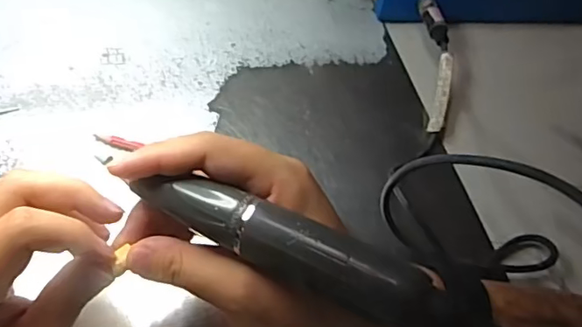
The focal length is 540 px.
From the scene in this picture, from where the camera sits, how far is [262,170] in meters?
0.244

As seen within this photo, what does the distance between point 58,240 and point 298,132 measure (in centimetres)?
22.6

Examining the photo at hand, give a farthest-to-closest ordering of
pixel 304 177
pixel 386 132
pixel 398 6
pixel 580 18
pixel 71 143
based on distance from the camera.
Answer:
1. pixel 580 18
2. pixel 398 6
3. pixel 386 132
4. pixel 71 143
5. pixel 304 177

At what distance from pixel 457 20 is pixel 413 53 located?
0.202 feet

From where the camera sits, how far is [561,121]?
0.500 metres

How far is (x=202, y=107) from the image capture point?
16.51 inches

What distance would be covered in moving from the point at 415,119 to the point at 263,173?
0.786ft

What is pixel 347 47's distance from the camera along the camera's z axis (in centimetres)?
47.9

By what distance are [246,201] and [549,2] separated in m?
0.416

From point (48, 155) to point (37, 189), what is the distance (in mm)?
147

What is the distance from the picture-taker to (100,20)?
1.495ft

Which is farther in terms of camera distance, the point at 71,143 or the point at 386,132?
the point at 386,132

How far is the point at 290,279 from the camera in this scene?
22.5 cm

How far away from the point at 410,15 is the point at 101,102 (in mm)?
276

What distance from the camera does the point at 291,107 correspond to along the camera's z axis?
1.416 feet

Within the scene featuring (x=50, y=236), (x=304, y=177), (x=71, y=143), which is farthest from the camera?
(x=71, y=143)

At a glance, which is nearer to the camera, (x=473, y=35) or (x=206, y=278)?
(x=206, y=278)

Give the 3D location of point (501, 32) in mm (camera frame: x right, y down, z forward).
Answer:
(187, -119, 525)

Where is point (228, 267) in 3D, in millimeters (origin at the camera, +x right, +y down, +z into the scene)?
(-28, 46, 237)

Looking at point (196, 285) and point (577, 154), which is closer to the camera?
point (196, 285)

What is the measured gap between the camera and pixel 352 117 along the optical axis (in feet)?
1.430

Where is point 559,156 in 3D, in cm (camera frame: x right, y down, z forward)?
(22.1, -0.7, 49.5)

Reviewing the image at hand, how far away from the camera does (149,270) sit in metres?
0.244
